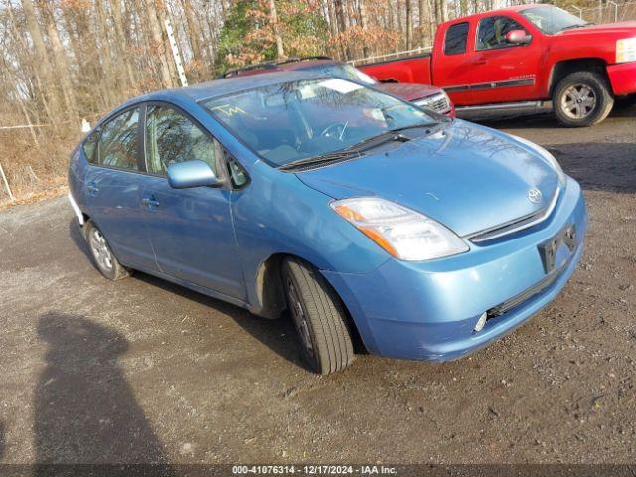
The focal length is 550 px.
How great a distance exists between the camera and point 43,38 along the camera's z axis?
2034cm

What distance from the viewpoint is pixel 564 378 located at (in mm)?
2725

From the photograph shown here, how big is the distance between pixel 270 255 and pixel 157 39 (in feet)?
52.5

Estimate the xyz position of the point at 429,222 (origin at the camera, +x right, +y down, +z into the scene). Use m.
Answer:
(0.52, -0.08, 2.59)

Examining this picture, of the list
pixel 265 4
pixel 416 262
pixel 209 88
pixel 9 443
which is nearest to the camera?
pixel 416 262

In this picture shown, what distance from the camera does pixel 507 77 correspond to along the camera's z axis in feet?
28.2

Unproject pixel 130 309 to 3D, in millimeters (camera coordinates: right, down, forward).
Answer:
(-1568, 595, 4617)

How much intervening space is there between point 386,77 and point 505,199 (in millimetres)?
7841

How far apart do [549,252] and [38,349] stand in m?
3.68

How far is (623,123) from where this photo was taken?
8.08m

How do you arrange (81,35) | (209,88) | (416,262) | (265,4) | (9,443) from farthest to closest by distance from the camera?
(81,35) → (265,4) → (209,88) → (9,443) → (416,262)

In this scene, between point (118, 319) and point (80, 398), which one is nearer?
point (80, 398)

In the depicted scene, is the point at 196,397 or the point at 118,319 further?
the point at 118,319

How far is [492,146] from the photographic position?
3.31 metres

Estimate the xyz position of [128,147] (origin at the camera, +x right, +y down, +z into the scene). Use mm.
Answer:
(-1491, -716, 4344)

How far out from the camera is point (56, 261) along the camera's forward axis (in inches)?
257

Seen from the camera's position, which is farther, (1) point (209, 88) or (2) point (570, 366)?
(1) point (209, 88)

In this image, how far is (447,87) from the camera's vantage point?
31.0 feet

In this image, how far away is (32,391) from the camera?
3574mm

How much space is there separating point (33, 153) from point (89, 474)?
42.1ft

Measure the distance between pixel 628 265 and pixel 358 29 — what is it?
16.5m

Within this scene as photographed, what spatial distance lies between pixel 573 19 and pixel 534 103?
5.45ft

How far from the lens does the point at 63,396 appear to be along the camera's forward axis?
3.45 metres
